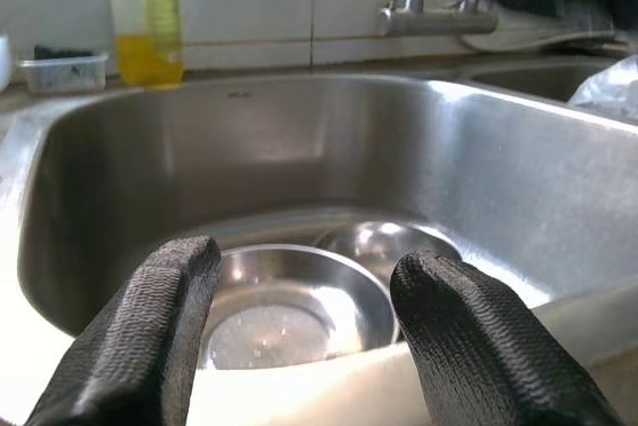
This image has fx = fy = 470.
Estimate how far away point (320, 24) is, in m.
0.631
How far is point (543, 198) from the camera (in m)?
0.452
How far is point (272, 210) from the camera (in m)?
0.613
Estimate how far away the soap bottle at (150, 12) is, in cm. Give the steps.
Actual span ≈ 6.9 cm
Opposite edges: (112, 15), (177, 10)
Span in pixels = √((177 − 112)² + (15 − 10)²) = 65 px
Depth = focal length × actual span / span in pixels = 470 × 6.9 / 65 = 49.9 cm
